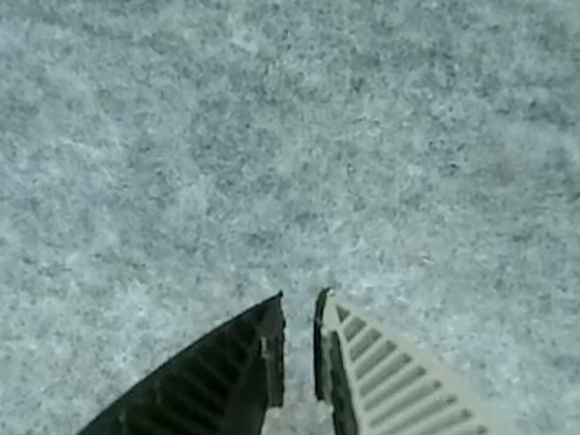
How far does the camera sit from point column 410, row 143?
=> Around 13.0 cm.
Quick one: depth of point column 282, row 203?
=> Around 13.4 cm.
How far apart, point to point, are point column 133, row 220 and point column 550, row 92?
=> Around 8.3 cm.
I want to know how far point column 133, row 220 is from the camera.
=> Around 13.8 cm.
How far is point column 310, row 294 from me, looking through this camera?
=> Around 13.6 cm.
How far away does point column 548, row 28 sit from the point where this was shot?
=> Around 12.4 cm.
